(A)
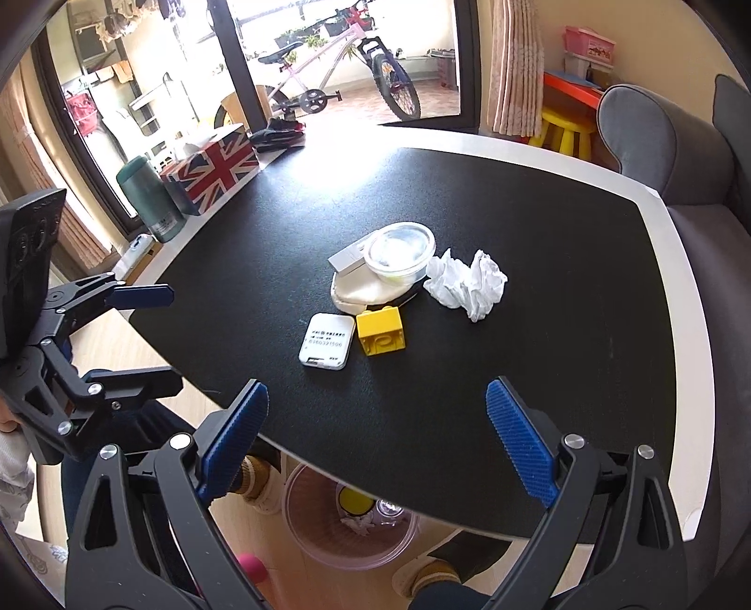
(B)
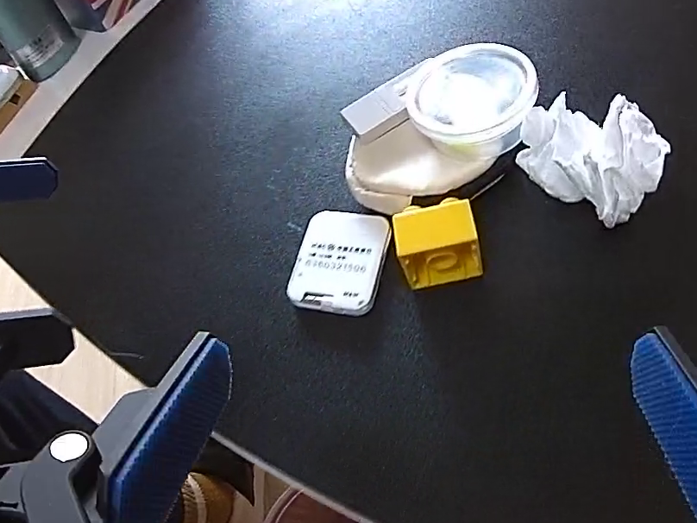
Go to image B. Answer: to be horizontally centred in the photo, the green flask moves right.
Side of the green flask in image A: left.
